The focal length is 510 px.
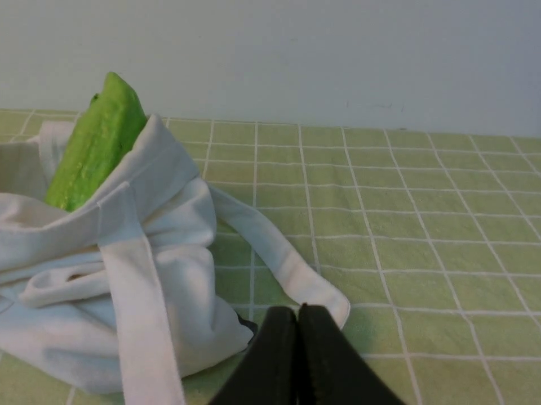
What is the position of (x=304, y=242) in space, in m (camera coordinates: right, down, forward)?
(0.028, 0.032, 0.412)

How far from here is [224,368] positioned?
0.976ft

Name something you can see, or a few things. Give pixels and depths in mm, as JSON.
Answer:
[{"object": "bag", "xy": [80, 269], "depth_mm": 256}]

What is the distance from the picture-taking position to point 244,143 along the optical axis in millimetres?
548

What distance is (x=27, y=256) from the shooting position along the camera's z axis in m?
0.249

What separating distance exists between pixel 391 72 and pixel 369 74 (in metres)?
0.023

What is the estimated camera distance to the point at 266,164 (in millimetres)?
513

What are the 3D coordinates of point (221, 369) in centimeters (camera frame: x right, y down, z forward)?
(-2.9, 9.8, 29.7)

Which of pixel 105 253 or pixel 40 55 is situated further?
pixel 40 55

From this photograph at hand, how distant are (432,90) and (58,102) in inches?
16.34

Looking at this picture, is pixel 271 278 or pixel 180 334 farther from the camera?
pixel 271 278

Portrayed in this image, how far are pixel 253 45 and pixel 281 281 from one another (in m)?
0.284

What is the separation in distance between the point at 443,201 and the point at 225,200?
0.688 feet

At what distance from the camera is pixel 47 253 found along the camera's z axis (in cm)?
25.3

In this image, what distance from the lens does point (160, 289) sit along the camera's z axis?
0.760 feet

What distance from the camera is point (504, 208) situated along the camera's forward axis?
18.49 inches

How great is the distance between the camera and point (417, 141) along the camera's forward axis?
0.574m
